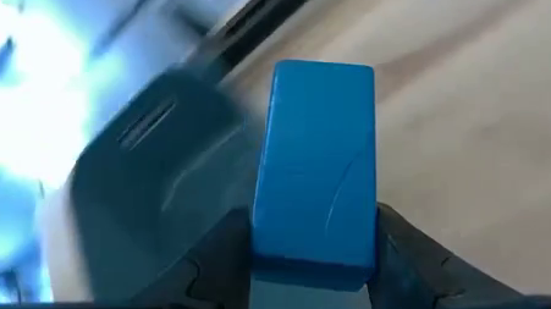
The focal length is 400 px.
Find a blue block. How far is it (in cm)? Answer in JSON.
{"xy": [315, 198], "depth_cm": 9.7}
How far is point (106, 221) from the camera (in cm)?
26.9
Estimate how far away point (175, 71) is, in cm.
23.8
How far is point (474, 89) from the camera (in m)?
0.215
